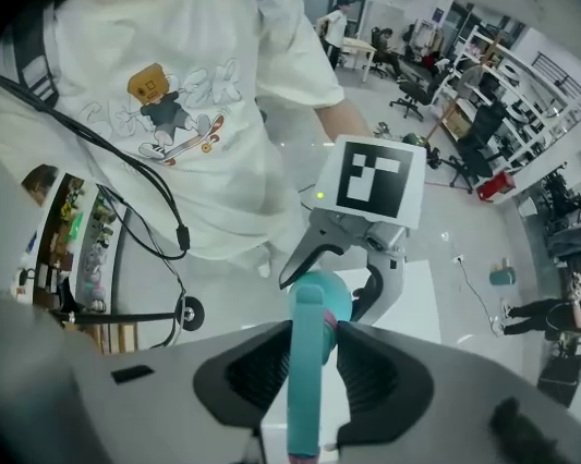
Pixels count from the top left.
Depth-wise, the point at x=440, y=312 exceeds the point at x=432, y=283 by 60.5 centimeters.
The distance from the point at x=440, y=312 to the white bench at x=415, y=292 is 129.7 centimeters.
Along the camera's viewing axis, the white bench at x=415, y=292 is 52.3 centimeters out.
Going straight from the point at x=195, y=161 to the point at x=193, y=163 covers 0.5 centimeters.
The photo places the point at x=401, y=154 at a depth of 10.2 centimeters.
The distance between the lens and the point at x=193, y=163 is 23.5 centimeters.
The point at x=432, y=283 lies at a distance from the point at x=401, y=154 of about 72.5 centimeters.
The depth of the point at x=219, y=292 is 133.1 centimeters.
